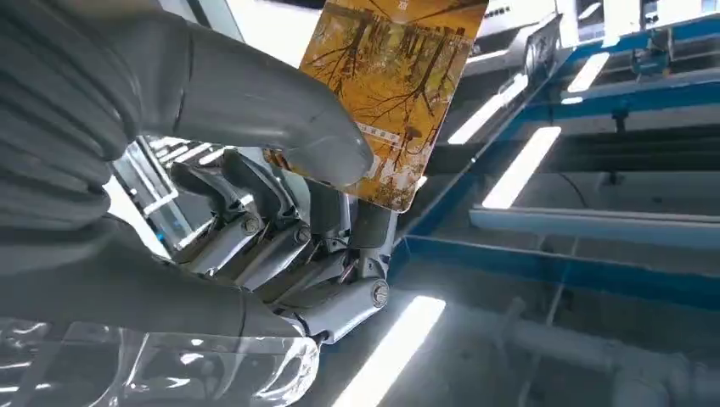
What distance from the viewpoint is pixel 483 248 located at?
2.292 metres

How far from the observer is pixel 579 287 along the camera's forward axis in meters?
2.024

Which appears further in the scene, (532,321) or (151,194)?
(151,194)

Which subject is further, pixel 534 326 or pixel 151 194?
pixel 151 194

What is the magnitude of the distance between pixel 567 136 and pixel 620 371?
235.3cm

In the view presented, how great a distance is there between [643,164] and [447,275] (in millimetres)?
1893

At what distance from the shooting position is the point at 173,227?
9.913 feet

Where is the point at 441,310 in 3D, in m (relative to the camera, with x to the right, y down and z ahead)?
(0.458, 0.592, 2.076)

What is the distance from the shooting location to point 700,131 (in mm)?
2735

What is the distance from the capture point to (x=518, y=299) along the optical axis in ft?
6.976

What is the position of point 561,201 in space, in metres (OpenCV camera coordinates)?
(1.590, -0.038, 2.899)

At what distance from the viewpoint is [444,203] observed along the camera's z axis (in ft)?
9.430

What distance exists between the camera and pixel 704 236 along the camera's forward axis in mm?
1789

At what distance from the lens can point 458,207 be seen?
2.948 metres

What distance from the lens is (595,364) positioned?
1699mm

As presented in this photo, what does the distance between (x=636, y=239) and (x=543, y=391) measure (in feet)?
3.342

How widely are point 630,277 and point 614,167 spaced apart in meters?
1.573

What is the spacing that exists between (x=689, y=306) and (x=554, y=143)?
1904 mm

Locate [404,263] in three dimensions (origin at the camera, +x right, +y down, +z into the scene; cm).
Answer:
(31.6, 41.4, 266.7)

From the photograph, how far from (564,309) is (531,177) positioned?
1.338 meters

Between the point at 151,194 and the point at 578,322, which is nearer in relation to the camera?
the point at 578,322
